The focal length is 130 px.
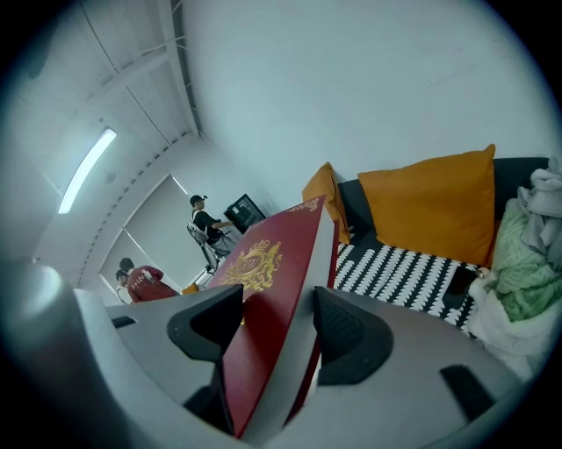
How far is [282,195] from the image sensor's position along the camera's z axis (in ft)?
5.917

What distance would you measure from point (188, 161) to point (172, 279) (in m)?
2.621

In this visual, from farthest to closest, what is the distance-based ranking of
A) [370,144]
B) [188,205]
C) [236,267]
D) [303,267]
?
[188,205] → [370,144] → [236,267] → [303,267]

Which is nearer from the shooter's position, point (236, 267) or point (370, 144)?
point (236, 267)

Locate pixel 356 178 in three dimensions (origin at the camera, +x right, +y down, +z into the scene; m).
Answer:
(0.457, -0.270, 0.727)

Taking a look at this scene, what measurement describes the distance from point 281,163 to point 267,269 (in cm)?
127.8

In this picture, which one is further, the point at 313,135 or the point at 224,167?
the point at 224,167

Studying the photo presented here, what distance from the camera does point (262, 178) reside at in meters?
1.847

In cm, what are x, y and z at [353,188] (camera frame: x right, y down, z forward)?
(43.4, -20.5, 73.8)

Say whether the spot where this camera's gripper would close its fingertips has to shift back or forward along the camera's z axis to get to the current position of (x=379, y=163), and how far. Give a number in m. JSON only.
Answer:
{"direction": "forward", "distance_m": 0.438}

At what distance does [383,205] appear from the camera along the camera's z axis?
47.2 centimetres

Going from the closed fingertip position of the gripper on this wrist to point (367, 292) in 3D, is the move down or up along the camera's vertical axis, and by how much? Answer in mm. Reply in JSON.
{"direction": "down", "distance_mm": 246}

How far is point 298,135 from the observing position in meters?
0.816

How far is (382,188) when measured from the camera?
0.439 m

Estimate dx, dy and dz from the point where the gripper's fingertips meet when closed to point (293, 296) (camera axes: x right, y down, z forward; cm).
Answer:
(1.5, -0.5, -2.7)

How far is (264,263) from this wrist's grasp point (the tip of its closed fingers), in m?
0.020

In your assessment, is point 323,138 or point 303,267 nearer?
point 303,267

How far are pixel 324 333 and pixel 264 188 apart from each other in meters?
2.136

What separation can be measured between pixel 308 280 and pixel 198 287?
9.308ft

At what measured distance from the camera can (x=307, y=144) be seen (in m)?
0.817

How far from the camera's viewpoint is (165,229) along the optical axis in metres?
2.314

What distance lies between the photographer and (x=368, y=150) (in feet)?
1.786

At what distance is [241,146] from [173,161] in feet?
5.992

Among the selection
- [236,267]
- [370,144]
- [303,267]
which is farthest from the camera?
[370,144]

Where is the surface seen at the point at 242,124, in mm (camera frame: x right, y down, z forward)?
(-396, -1007, 1147)

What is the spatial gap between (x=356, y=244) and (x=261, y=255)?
761mm

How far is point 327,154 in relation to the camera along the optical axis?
77.0 cm
